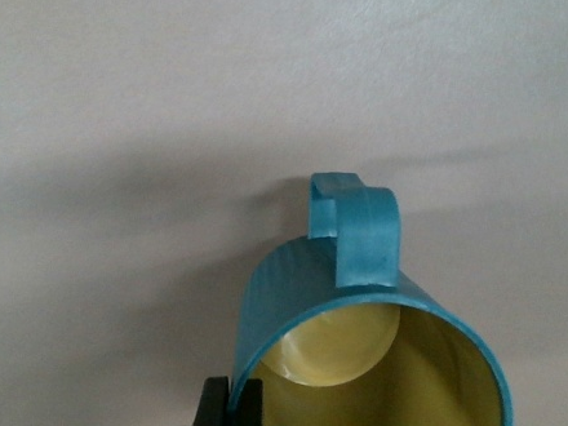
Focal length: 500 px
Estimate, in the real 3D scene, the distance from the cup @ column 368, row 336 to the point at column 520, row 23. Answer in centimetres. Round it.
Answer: 15 cm.
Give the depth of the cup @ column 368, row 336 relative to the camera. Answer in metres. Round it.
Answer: 0.21 m.
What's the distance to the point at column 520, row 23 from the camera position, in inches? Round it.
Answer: 8 in.
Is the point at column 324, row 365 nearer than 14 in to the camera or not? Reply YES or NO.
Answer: YES.
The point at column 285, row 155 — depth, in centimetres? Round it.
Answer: 23 cm.
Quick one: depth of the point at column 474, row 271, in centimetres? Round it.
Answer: 24 cm.
